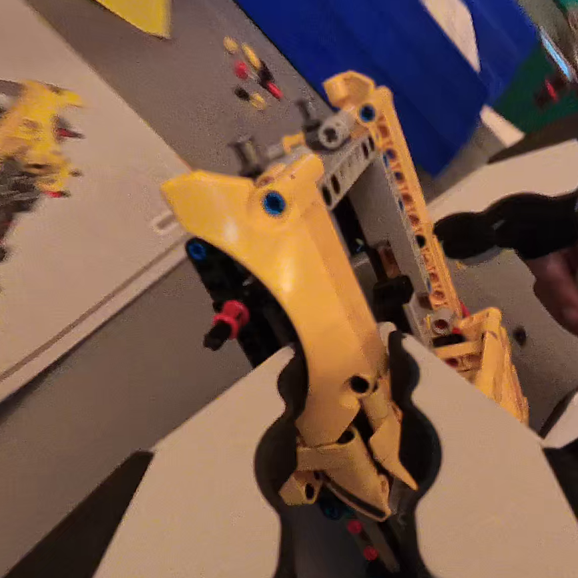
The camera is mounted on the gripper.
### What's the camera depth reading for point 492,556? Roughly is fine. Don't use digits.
Seven centimetres

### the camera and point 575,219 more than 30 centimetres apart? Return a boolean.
False

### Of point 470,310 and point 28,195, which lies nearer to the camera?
Point 28,195

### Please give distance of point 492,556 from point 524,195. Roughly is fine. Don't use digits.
Nineteen centimetres

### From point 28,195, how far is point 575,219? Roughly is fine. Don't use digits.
Twenty-five centimetres

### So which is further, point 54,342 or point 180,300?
Point 180,300

